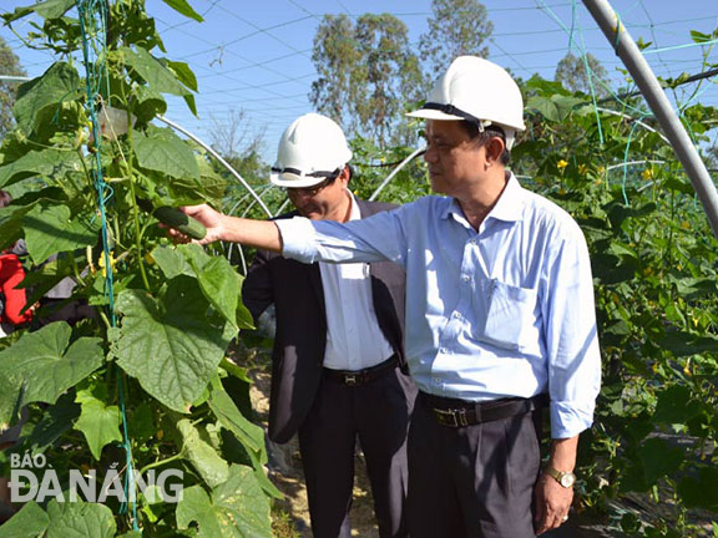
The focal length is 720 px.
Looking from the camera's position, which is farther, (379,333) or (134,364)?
(379,333)

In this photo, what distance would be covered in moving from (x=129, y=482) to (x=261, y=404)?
3.80m

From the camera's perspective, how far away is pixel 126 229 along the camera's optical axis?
1.49m

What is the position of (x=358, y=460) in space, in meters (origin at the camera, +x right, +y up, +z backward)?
(0.00, -1.11, -4.18)

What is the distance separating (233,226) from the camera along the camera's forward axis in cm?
184

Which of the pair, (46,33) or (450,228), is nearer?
(46,33)

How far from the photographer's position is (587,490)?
310 cm

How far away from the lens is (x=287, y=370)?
8.05ft

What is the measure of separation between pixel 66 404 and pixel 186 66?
0.76 metres

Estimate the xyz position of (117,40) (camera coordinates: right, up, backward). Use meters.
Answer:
(-0.50, 0.48, -1.51)

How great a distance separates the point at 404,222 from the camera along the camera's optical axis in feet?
6.79

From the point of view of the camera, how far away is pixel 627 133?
125 inches

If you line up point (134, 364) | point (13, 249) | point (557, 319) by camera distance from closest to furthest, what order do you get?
point (134, 364) → point (557, 319) → point (13, 249)

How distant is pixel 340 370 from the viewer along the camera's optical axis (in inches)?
97.0

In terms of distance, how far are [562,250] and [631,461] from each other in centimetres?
153

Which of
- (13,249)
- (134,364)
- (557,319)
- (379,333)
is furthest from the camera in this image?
(13,249)

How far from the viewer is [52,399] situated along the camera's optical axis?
4.20 ft

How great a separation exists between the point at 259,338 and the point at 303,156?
841 millimetres

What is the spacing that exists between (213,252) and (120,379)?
849 mm

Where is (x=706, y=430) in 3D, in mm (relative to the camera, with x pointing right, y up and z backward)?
(1045, -486, -2153)

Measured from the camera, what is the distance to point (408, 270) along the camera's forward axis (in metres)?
2.01

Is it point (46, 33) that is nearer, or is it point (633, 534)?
point (46, 33)

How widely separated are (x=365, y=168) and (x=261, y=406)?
198 centimetres
